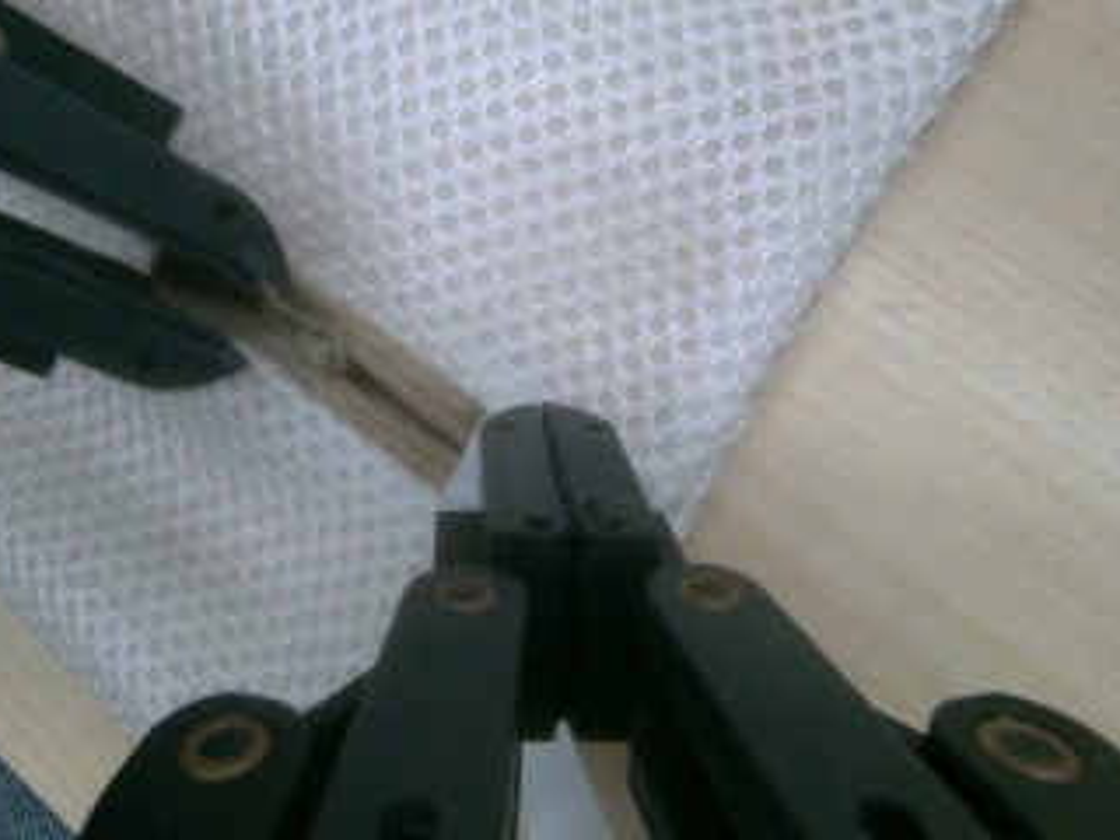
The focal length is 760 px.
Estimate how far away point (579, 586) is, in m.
0.069
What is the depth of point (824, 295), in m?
0.101
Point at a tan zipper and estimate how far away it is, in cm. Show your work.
Pixel: (334, 351)
Opposite edges: (303, 382), (351, 313)
Apparent size = sqrt((351 - 303)^2 + (382 - 313)^2) = 84 px
True size: about 1.2 cm
Depth = focal length * true size / apparent size = 760 * 1.2 / 84 = 10.9 cm
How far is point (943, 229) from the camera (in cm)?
9.9
